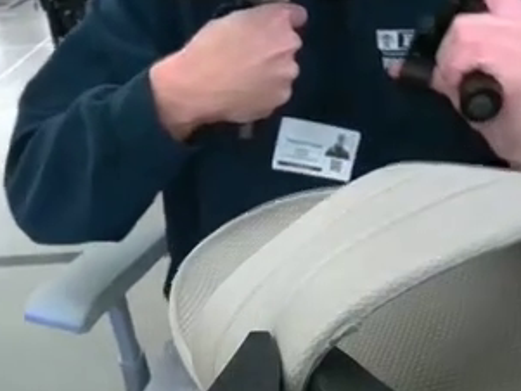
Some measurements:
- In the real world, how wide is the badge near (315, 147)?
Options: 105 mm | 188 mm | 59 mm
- 59 mm
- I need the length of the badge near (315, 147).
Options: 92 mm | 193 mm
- 92 mm
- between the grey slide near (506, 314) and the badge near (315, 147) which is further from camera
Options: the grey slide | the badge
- the badge
